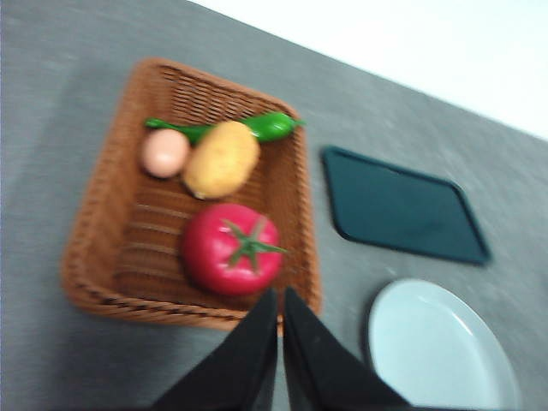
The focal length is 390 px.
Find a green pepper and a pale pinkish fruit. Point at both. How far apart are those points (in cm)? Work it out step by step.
Green pepper: pixel (258, 126), depth ~ 44.0 cm
Pale pinkish fruit: pixel (165, 151), depth ~ 37.1 cm
Difference across the image ~ 9.2 cm
Depth difference = 44.0 - 37.1 = 6.9 cm
Total distance = sqrt(difference across the image**2 + depth difference**2) = sqrt(9.2**2 + 6.9**2) = 11.5 cm
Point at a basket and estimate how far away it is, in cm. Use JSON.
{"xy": [94, 222], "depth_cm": 28.4}
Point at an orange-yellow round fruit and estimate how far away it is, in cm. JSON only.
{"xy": [220, 160], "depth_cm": 36.4}
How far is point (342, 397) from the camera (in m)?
0.07
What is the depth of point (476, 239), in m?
0.59
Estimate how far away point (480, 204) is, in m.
0.67
